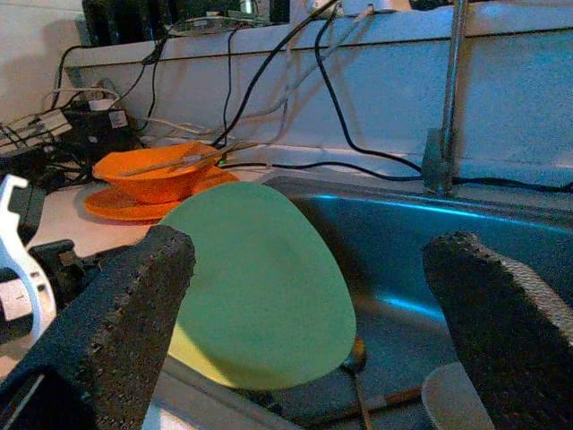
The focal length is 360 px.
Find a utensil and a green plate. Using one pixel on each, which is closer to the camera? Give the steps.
Utensil: at (354, 362), depth ≈ 43.8 cm
Green plate: at (267, 320), depth ≈ 34.3 cm
Comparison: 34.3 < 43.8
Closer: green plate
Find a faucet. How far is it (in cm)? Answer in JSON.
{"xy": [439, 165], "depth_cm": 45.3}
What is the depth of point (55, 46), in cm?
86.3
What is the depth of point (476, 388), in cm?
8.0
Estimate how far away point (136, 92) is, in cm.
78.7
